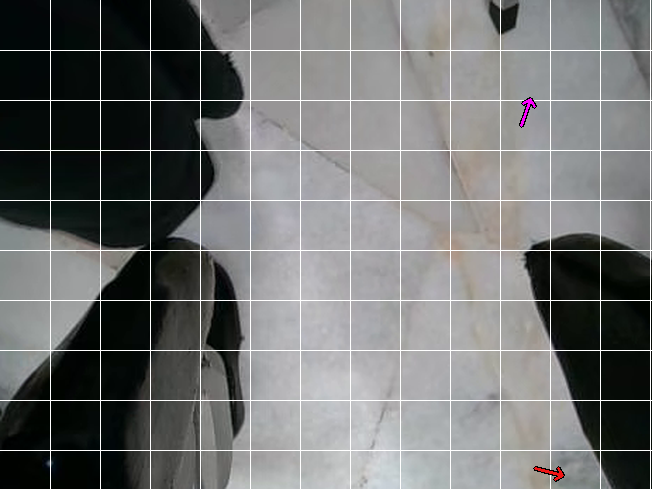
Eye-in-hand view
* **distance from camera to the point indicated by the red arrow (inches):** 26
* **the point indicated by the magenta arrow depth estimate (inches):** 26
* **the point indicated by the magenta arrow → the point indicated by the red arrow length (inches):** 16
